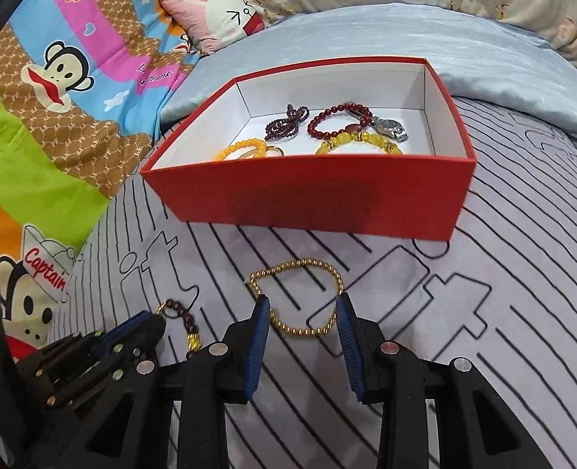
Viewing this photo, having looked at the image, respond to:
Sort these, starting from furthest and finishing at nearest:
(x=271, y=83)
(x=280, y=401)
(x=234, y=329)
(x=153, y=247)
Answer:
(x=271, y=83) → (x=153, y=247) → (x=280, y=401) → (x=234, y=329)

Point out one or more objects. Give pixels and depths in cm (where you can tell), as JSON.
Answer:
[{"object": "red box", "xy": [313, 196], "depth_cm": 13.9}, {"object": "gold chain", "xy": [301, 292]}]

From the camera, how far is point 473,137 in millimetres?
177

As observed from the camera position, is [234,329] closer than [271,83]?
Yes

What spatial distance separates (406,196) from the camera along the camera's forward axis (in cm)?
11.6

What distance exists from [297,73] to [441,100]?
165 mm

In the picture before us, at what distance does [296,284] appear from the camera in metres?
0.151

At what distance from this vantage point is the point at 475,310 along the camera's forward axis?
0.346 ft

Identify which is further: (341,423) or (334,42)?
(334,42)

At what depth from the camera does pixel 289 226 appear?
17.6cm

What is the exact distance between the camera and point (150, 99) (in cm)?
40.2

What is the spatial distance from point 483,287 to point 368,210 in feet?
0.283

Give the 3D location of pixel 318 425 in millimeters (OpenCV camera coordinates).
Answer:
(14, 100, 100)

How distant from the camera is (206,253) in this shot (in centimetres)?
18.8

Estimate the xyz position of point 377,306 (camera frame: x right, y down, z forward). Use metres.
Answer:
(0.050, 0.040, 0.128)

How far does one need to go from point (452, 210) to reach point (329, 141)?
137 mm

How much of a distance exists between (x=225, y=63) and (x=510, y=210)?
1.952 ft

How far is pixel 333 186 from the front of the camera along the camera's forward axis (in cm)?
12.7
